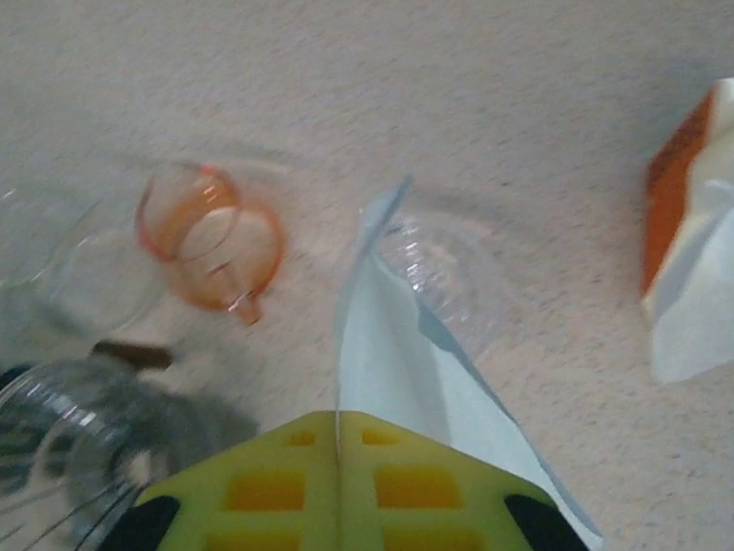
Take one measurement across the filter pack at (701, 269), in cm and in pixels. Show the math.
Physical span ≈ 17.1 cm
Edge pixels: (701, 101), (701, 372)
Apparent span = 372 − 101 = 271 px
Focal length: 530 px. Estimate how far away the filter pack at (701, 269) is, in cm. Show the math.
Distance = focal length × physical span / apparent span = 530 × 17.1 / 271 = 33.4 cm
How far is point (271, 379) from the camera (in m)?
0.405
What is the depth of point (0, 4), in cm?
60.9
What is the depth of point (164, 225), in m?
0.465
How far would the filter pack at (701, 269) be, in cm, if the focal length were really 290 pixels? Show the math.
Distance = focal length × physical span / apparent span = 290 × 17.1 / 271 = 18.3 cm
